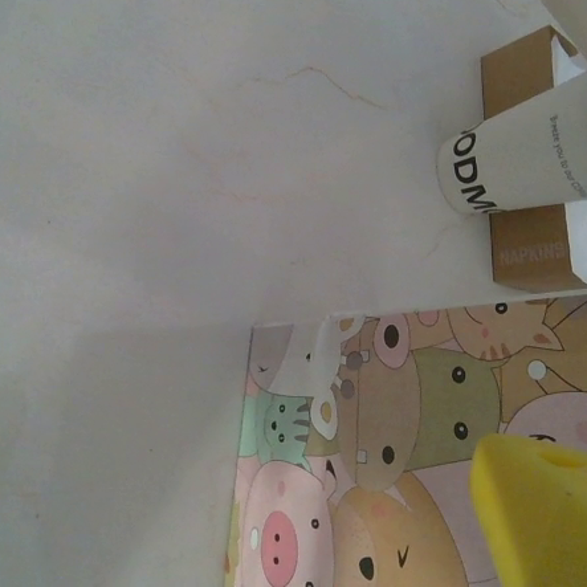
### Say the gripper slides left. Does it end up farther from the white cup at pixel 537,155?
Yes

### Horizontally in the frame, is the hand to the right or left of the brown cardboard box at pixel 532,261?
Left

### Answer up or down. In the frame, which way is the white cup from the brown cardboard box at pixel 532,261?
Up

